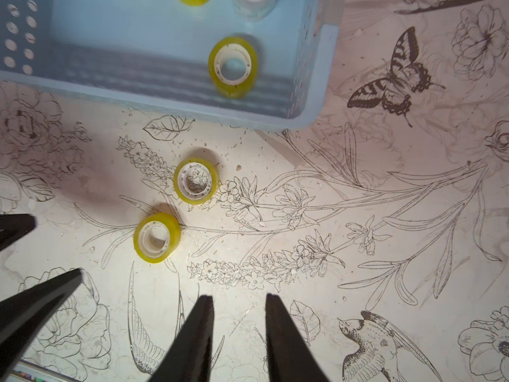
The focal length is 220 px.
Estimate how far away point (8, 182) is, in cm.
25.6
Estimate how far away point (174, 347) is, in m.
0.066
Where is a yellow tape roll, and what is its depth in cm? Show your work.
Position in the image: (232, 47)
Opposite edges: (208, 67), (257, 67)
Apparent span = 257 - 208 = 49 px
Physical span ≈ 4.7 cm
Distance = focal length × physical span / apparent span = 220 × 4.7 / 49 = 21.1 cm
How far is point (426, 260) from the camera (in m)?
0.225
